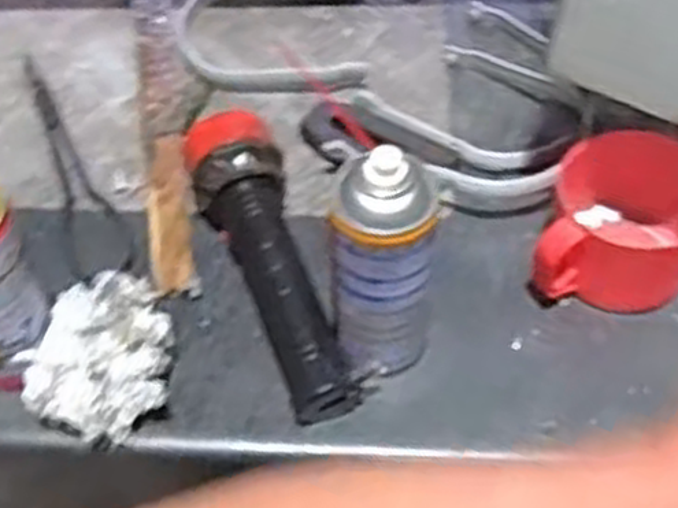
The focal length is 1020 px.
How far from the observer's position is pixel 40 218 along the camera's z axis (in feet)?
2.566

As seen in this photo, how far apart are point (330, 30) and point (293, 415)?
388 mm

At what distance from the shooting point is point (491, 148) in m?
0.834

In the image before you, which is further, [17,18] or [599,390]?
[17,18]

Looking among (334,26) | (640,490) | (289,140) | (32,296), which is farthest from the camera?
(334,26)

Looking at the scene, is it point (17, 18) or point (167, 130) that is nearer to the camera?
point (167, 130)

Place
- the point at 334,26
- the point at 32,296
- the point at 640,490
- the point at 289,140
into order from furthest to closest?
the point at 334,26
the point at 289,140
the point at 32,296
the point at 640,490

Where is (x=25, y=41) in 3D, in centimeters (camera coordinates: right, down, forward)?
(-28.3, -19.2, 91.0)

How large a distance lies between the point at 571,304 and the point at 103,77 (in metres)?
0.445

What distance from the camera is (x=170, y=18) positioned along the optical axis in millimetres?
928

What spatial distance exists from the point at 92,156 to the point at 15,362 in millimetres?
227

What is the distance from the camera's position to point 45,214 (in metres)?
0.782

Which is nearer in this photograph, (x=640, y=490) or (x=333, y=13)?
(x=640, y=490)

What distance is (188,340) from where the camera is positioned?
71.7cm

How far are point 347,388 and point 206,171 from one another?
19.8cm

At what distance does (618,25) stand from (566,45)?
0.133 ft

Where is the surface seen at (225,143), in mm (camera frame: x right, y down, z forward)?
(-83, -81, 742)

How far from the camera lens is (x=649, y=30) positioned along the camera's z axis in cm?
60.9

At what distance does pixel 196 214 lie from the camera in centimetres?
78.0

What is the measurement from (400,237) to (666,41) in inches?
7.63

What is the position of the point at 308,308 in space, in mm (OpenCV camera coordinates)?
(-20, 37, 681)

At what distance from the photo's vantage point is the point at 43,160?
825mm

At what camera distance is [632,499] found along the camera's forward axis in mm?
380
